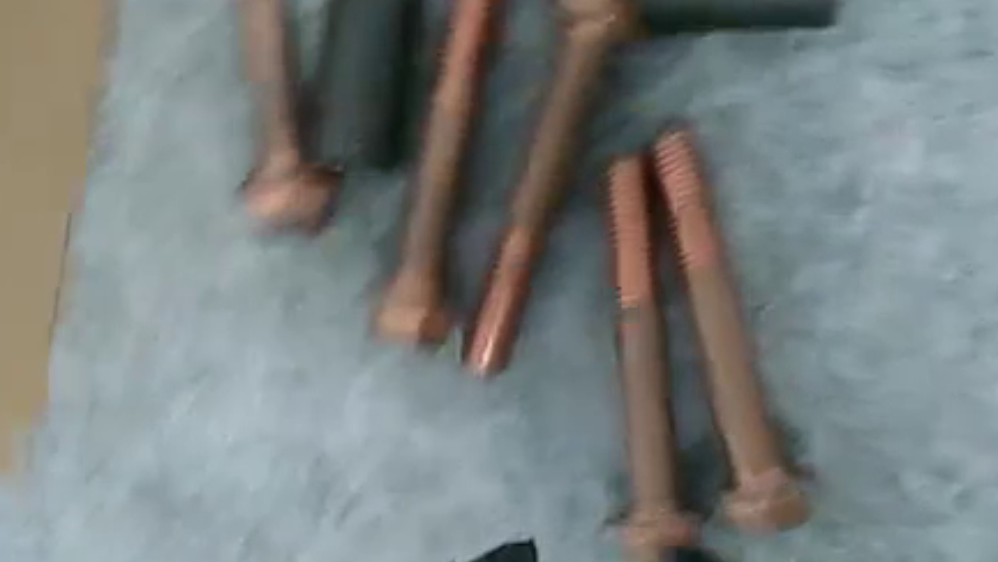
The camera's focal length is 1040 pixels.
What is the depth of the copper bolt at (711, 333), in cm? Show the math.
Actual size ≈ 7.2 cm
Opposite edges: (654, 150), (772, 527)
Size in pixels = √((772 − 654)² + (527 − 150)²) = 395 px
Distance = focal length × actual size / size in pixels = 1040 × 7.2 / 395 = 19.0 cm
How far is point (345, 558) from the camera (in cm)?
21.9
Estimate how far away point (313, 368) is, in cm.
21.6
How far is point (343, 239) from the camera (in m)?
0.211
